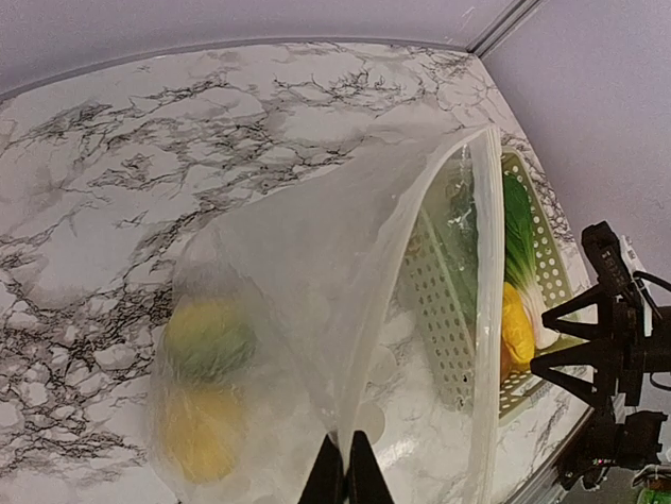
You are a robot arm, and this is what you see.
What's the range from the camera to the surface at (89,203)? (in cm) 29.5 centimetres
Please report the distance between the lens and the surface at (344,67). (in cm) 46.9 centimetres
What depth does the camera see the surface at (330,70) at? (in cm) 45.7 centimetres
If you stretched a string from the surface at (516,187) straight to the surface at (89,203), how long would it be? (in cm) 48.4 centimetres
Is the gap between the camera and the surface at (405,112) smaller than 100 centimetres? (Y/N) Y
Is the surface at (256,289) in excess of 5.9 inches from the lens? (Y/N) Y
